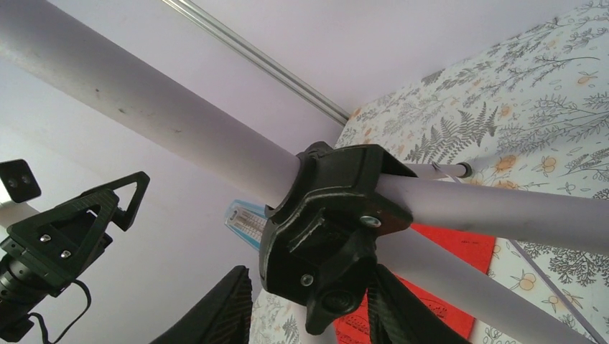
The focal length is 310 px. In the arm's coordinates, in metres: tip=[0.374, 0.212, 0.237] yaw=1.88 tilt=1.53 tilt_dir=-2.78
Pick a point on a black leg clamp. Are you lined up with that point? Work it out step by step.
Black leg clamp: pixel (332, 215)
Spot straight below the gripper: (312, 284)
Error right in the image ≈ 0.022 m
Error up in the image ≈ 0.006 m
Image right, in the arm's axes = (cos(yaw), sin(yaw)) = (cos(1.88), sin(1.88)) = (-0.304, 0.953)
Image up, in the arm's axes = (-sin(yaw), cos(yaw)) = (-0.953, -0.304)
Move = error right * image right + error up * image up = 0.022 * (-0.304, 0.953) + 0.006 * (-0.953, -0.304) = (-0.012, 0.019) m
Goal = tip + move = (0.374, 0.212) + (-0.012, 0.019) = (0.362, 0.231) m
Length of the move = sqrt((-0.012)^2 + 0.019^2) = 0.022 m
Lined up (within 0.02 m)? 0.022 >= 0.02, so no
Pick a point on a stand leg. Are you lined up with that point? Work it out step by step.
Stand leg: pixel (408, 254)
Spot straight below the gripper: (312, 284)
Error right in the image ≈ 0.016 m
Error up in the image ≈ 0.022 m
Image right, in the arm's axes = (cos(yaw), sin(yaw)) = (cos(1.88), sin(1.88)) = (-0.304, 0.953)
Image up, in the arm's axes = (-sin(yaw), cos(yaw)) = (-0.953, -0.304)
Move = error right * image right + error up * image up = 0.016 * (-0.304, 0.953) + 0.022 * (-0.953, -0.304) = (-0.026, 0.009) m
Goal = tip + move = (0.374, 0.212) + (-0.026, 0.009) = (0.348, 0.221) m
Length of the move = sqrt((-0.026)^2 + 0.009^2) = 0.028 m
Lined up (within 0.02 m)? 0.028 >= 0.02, so no
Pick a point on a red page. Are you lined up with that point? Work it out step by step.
Red page: pixel (470, 246)
Spot straight below the gripper: (312, 284)
Error right in the image ≈ -0.015 m (measured in the arm's xy plane; from this camera angle, the point appears right of the landing spot)
Error up in the image ≈ 0.179 m
Image right, in the arm's axes = (cos(yaw), sin(yaw)) = (cos(1.88), sin(1.88)) = (-0.304, 0.953)
Image up, in the arm's axes = (-sin(yaw), cos(yaw)) = (-0.953, -0.304)
Move = error right * image right + error up * image up = -0.015 * (-0.304, 0.953) + 0.179 * (-0.953, -0.304) = (-0.166, -0.069) m
Goal = tip + move = (0.374, 0.212) + (-0.166, -0.069) = (0.208, 0.143) m
Length of the move = sqrt((-0.166)^2 + (-0.069)^2) = 0.180 m
Lined up (within 0.02 m)? 0.180 >= 0.02, so no
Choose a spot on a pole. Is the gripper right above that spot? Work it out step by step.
Pole: pixel (554, 220)
Spot straight below the gripper: (312, 284)
Error right in the image ≈ 0.060 m
Error up in the image ≈ -0.004 m
Image right, in the arm's axes = (cos(yaw), sin(yaw)) = (cos(1.88), sin(1.88)) = (-0.304, 0.953)
Image up, in the arm's axes = (-sin(yaw), cos(yaw)) = (-0.953, -0.304)
Move = error right * image right + error up * image up = 0.060 * (-0.304, 0.953) + (-0.004) * (-0.953, -0.304) = (-0.014, 0.058) m
Goal = tip + move = (0.374, 0.212) + (-0.014, 0.058) = (0.360, 0.270) m
Length of the move = sqrt((-0.014)^2 + 0.058^2) = 0.060 m
Lined up (within 0.02 m)? 0.060 >= 0.02, so no
